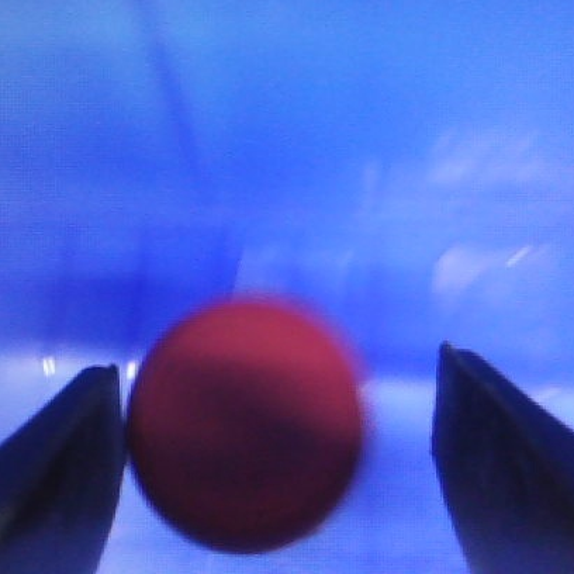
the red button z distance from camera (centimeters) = 10.9
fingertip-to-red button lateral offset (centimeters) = left 0.6
